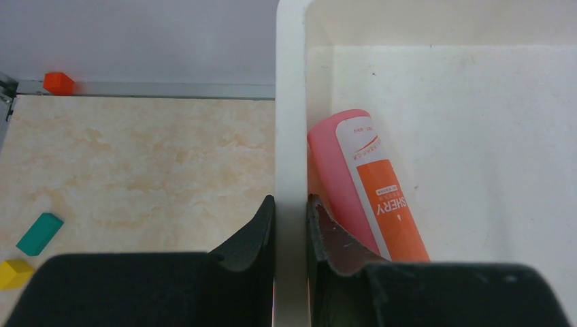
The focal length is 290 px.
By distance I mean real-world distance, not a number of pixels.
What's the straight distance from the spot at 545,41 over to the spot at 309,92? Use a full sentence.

The spot at 309,92 lies at a distance from the spot at 545,41 of about 144 mm.

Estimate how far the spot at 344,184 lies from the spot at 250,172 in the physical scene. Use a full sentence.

From the spot at 250,172 to the spot at 344,184 it is 288 mm.

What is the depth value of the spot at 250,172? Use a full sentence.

The range from the camera to the spot at 250,172 is 405 mm.

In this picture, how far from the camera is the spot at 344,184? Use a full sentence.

In camera coordinates, the spot at 344,184 has a depth of 129 mm.

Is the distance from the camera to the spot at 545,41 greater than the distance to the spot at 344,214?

yes

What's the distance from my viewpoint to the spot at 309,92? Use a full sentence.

The camera depth at the spot at 309,92 is 168 mm.

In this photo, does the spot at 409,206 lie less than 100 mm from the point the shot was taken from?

no

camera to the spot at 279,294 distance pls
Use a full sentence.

Measured from the camera, the spot at 279,294 is 113 mm away.

